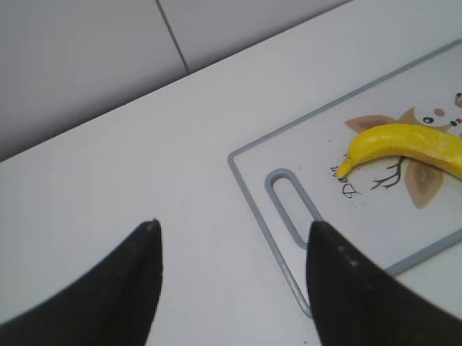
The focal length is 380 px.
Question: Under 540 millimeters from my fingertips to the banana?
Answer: yes

